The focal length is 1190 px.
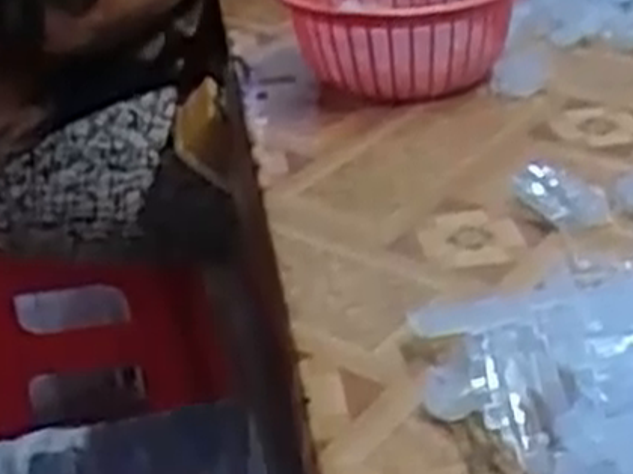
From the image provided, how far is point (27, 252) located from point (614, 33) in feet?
2.147

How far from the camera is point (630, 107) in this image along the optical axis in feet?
2.617

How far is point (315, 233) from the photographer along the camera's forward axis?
0.701 metres

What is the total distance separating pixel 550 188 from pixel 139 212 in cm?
58.4

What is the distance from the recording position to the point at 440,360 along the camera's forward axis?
0.558 metres

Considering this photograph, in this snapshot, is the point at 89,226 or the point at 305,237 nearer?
the point at 305,237

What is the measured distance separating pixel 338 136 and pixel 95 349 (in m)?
1.018

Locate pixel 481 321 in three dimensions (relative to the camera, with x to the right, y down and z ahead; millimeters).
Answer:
(78, 40, 558)

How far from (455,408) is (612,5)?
518 millimetres

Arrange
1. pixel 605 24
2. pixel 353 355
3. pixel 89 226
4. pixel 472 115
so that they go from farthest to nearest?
1. pixel 89 226
2. pixel 605 24
3. pixel 472 115
4. pixel 353 355

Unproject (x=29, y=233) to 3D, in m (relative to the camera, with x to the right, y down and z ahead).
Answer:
(-0.291, -0.003, 1.225)

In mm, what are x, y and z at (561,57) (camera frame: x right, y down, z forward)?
(187, -137, 897)

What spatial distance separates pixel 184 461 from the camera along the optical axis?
104.1 cm

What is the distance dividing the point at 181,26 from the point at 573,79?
1.470 ft

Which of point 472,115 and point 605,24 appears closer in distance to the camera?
point 472,115

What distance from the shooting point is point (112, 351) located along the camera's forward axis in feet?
5.816

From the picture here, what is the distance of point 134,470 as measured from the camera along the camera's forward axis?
1050 mm

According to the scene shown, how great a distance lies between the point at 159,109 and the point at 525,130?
1.565 feet

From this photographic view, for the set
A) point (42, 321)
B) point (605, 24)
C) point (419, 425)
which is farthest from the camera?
point (42, 321)

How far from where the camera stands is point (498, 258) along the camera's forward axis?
0.649m

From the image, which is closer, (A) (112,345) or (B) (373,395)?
(B) (373,395)

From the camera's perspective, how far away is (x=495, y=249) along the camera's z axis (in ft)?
2.156

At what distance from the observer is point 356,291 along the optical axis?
2.071 feet
